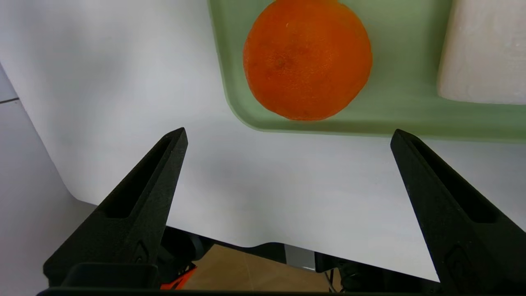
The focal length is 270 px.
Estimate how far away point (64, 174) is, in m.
0.49
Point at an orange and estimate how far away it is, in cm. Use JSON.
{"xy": [307, 56], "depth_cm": 12.8}
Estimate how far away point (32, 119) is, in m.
0.45
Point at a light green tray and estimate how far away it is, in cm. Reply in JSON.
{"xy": [397, 103], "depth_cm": 18.5}
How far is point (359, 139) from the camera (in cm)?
21.0
